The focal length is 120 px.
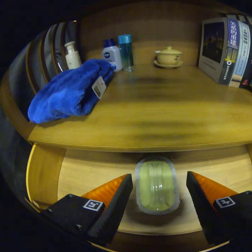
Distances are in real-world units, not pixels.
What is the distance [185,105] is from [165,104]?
3.2cm

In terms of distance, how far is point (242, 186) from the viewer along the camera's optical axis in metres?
0.12

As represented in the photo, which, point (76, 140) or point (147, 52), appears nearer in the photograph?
point (76, 140)

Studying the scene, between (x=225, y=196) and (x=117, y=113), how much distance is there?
0.598 ft

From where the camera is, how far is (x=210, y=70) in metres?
0.23

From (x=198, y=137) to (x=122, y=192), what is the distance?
0.371 feet

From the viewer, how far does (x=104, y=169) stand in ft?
0.82

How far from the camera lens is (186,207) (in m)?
0.14

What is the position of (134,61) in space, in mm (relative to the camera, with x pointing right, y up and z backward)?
(15, 280, -375)

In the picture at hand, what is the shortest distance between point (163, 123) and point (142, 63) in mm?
354

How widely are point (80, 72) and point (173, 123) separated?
214mm

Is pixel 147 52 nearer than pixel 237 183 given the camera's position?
No

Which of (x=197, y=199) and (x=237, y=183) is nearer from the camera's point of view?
(x=197, y=199)

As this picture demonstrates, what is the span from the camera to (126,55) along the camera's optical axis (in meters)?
0.29

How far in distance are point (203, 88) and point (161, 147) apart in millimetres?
187

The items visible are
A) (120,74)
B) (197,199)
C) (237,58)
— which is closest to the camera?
(197,199)

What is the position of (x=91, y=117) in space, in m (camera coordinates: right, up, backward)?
(-0.059, 0.017, -0.190)

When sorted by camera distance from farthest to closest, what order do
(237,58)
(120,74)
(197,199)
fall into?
(120,74) > (237,58) > (197,199)

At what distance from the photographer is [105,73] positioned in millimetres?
242

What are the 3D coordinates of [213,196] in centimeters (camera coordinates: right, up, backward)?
(6.9, -7.1, -6.0)

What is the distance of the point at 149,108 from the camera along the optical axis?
6.85 inches

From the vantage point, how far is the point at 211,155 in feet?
0.66

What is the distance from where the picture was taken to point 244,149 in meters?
0.17
